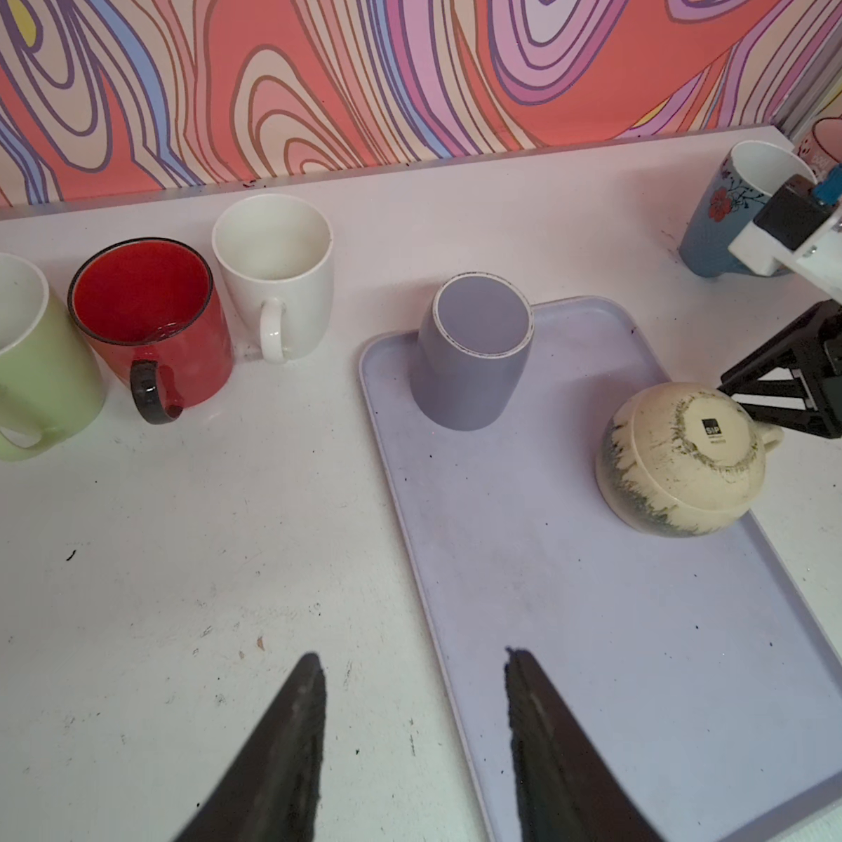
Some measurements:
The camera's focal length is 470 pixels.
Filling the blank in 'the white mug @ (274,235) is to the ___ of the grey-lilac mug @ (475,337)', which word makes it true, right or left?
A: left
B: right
A: left

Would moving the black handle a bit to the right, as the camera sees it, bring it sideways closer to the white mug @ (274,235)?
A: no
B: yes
B: yes

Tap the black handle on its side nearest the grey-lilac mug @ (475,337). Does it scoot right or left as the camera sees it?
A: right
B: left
B: left

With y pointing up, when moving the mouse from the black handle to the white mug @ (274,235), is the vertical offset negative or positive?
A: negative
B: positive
B: positive

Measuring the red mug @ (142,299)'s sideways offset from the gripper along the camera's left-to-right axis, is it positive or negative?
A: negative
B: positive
A: negative

